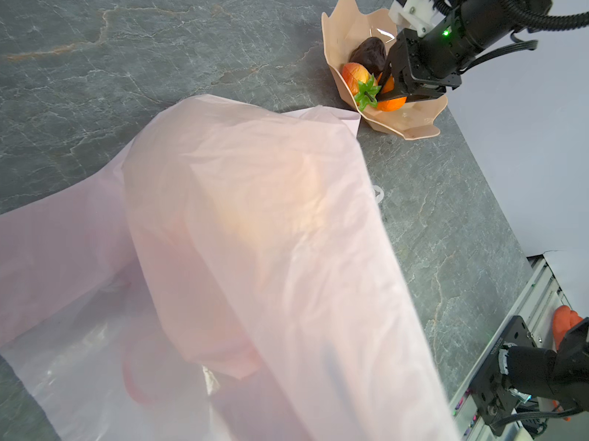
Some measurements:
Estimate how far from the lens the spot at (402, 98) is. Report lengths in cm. 37.1
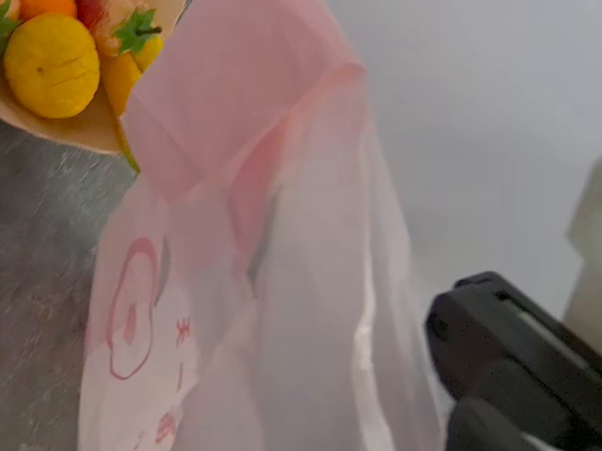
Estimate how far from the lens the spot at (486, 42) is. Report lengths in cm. 61.6
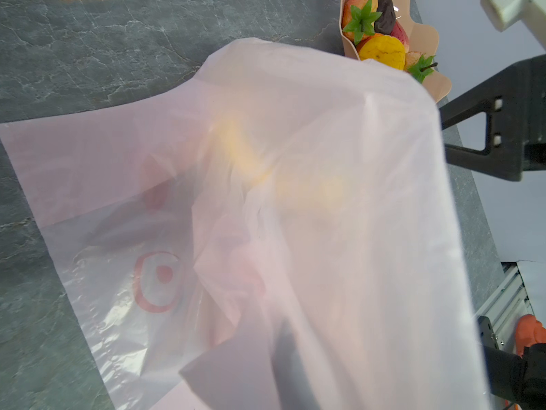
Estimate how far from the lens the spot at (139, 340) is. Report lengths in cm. 19.6
